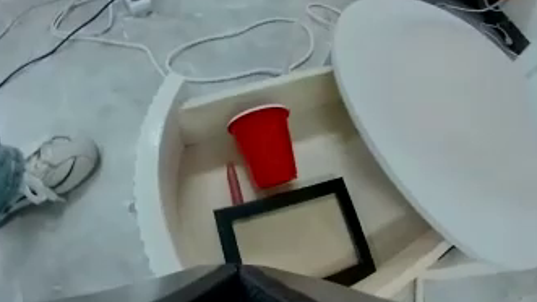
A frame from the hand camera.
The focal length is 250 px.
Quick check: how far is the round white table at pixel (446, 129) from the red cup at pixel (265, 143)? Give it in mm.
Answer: 204 millimeters
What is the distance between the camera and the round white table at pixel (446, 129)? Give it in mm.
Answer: 224 millimeters
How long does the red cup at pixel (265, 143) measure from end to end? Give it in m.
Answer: 0.092 meters
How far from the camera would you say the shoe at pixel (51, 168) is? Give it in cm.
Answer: 32.5 centimeters
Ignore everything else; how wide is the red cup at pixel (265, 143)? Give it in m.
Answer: 0.064 meters
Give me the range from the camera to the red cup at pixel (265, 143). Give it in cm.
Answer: 26.4 centimeters
